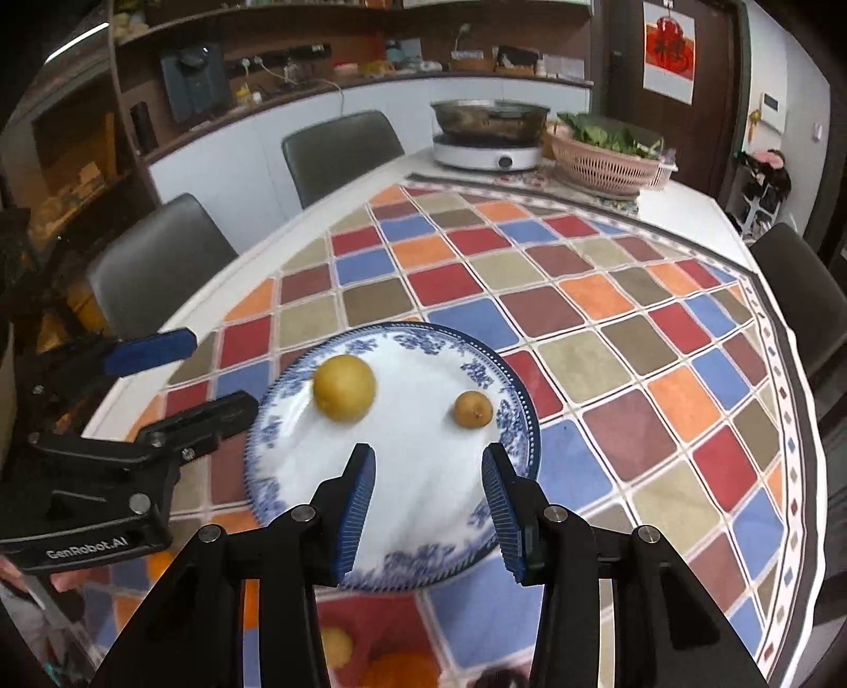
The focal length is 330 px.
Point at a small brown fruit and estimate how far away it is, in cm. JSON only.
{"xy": [471, 412], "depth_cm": 21.8}
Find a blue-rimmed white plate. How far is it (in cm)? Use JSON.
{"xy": [427, 524], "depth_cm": 18.9}
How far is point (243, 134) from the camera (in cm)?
70.7
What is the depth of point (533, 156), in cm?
55.1
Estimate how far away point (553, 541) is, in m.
0.07
